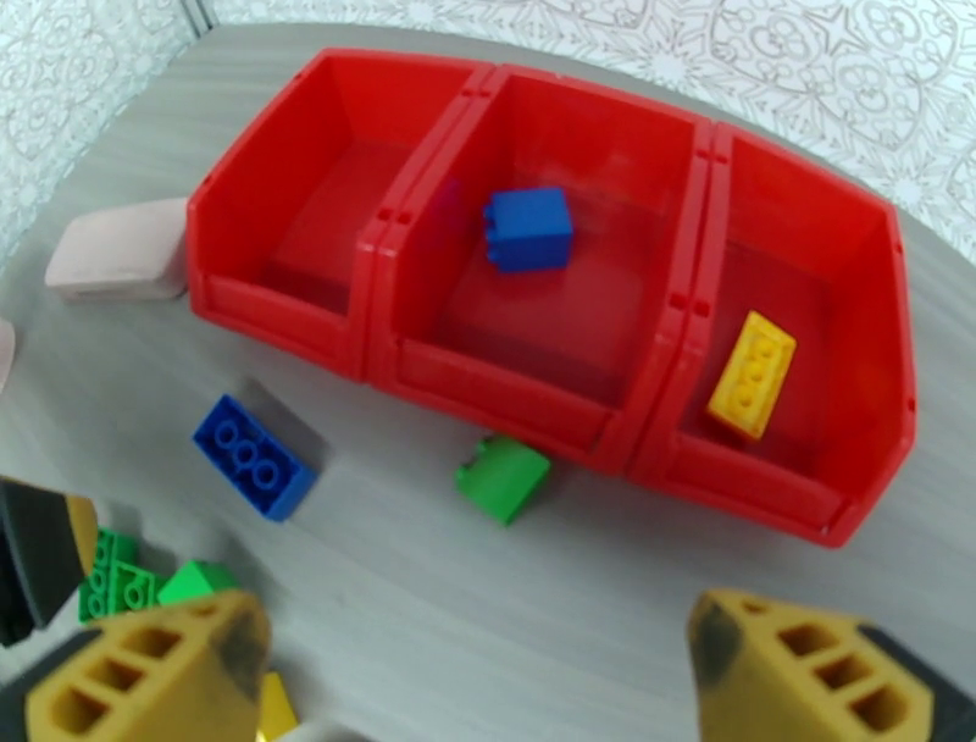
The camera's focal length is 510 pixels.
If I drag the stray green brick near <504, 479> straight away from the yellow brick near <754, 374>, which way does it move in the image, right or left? Left.
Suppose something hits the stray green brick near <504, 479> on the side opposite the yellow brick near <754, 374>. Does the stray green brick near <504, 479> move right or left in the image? Right.
